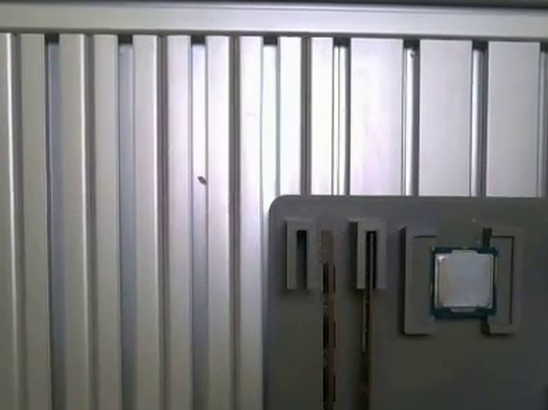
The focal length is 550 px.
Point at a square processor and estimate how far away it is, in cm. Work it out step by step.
Position in the image: (463, 272)
Edge pixels: (463, 249), (463, 316)
Span in the image = 316 - 249 = 67 px
Real span ≈ 3.7 cm
Distance = focal length * real span / span in the image = 550 * 3.7 / 67 = 30.4 cm
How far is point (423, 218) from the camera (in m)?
0.30
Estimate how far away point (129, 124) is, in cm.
30.2
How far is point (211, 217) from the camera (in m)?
0.30
